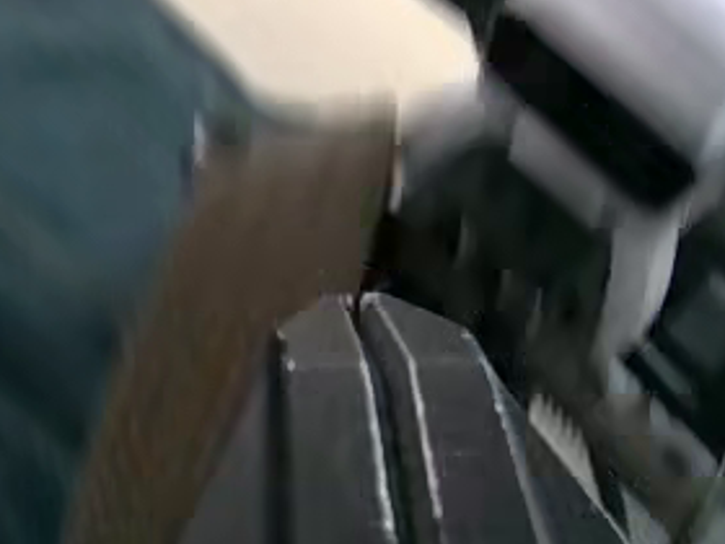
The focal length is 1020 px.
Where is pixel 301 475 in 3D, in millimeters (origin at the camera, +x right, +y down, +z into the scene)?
(-4, 13, 64)

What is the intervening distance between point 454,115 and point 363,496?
144mm

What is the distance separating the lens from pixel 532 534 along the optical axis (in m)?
0.065

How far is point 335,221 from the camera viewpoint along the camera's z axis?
6.27 inches

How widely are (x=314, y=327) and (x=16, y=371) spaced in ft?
0.462

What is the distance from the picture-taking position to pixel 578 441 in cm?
19.3

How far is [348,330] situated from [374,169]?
83 millimetres

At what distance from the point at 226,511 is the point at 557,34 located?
0.113 metres

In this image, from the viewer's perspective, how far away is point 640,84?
157 millimetres

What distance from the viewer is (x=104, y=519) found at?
160 mm

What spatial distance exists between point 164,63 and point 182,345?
0.721 ft

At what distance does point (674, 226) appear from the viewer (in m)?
0.183

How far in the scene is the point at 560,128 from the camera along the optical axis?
16.9 centimetres

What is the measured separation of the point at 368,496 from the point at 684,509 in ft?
0.471

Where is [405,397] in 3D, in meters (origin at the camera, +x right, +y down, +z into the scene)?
(0.003, 0.009, 0.072)

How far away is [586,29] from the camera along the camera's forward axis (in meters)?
0.156

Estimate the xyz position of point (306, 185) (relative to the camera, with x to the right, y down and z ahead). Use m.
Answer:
(-0.009, -0.014, 0.161)

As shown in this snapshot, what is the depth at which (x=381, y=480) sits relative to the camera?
0.214 ft
